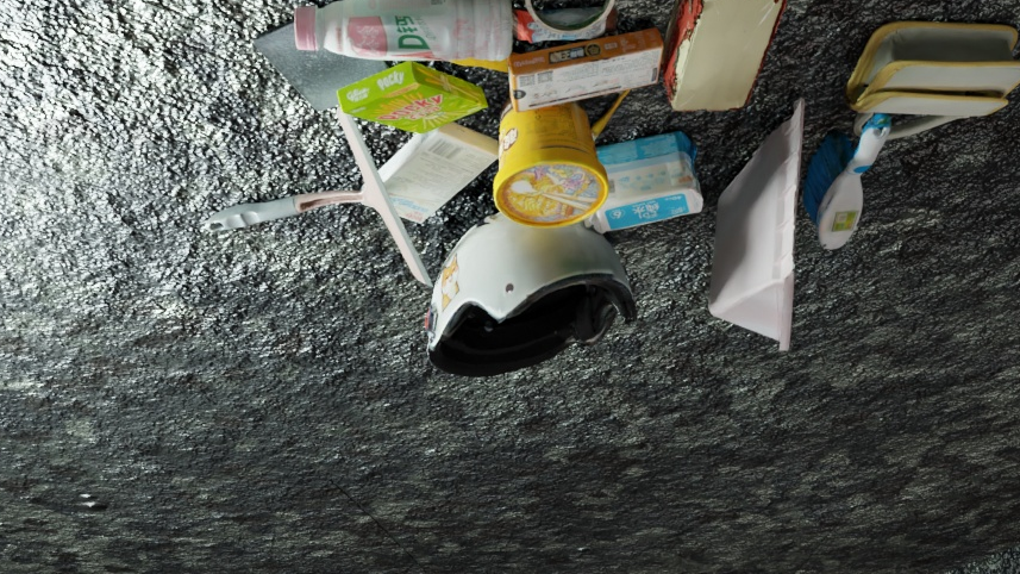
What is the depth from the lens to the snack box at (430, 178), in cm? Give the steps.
Opposite edges: (401, 217), (494, 138)
Actual size parallel to the image plane ≈ 13.8 cm
Size in pixels = √((494 - 401)² + (217 - 138)²) = 122 px
Focal length ≈ 1090 px
Distance from the camera = focal length · actual size / size in pixels = 1090 · 13.8 / 122 = 123.3 cm
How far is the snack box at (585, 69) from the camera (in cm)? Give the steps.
Opposite edges: (509, 84), (661, 55)
Actual size parallel to the image plane ≈ 15.5 cm
Size in pixels = √((661 - 509)² + (84 - 55)²) = 155 px
Distance from the camera = focal length · actual size / size in pixels = 1090 · 15.5 / 155 = 109.0 cm
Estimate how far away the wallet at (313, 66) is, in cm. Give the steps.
Opposite edges: (254, 41), (387, 66)
Actual size parallel to the image plane ≈ 13.4 cm
Size in pixels = √((387 - 254)² + (66 - 41)²) = 135 px
Distance from the camera = focal length · actual size / size in pixels = 1090 · 13.4 / 135 = 108.2 cm
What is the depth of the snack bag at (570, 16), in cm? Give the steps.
Opposite edges: (514, 26), (616, 24)
Actual size parallel to the image plane ≈ 9.8 cm
Size in pixels = √((616 - 514)² + (26 - 24)²) = 102 px
Distance from the camera = focal length · actual size / size in pixels = 1090 · 9.8 / 102 = 104.7 cm
